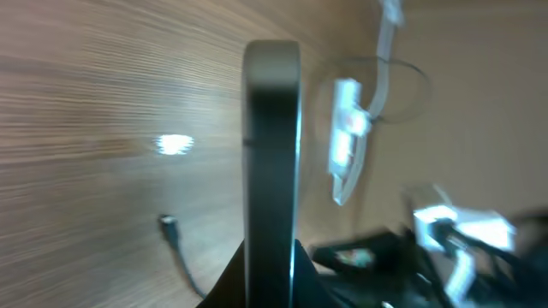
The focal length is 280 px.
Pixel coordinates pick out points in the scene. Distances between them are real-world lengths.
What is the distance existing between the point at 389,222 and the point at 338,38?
619mm

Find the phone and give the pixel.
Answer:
(273, 127)

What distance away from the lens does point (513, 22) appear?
0.68 metres

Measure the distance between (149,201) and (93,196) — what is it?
48 mm

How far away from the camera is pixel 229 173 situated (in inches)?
12.92

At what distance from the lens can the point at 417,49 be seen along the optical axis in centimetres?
80.5

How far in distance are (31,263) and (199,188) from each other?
14.3cm

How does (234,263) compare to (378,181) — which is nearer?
(234,263)

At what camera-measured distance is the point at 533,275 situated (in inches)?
7.98

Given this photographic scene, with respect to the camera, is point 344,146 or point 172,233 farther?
point 344,146

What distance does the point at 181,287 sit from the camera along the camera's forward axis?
0.974 ft

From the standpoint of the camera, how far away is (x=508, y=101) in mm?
693

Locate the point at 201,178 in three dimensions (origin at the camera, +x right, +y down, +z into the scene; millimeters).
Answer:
(-76, 25, 291)

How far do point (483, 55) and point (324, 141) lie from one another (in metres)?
0.53

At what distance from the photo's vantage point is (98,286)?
0.724ft

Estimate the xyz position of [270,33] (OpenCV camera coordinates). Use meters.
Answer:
(-0.005, -0.150, 0.342)

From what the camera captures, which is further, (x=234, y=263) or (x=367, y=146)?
(x=367, y=146)

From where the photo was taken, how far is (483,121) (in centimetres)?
72.5
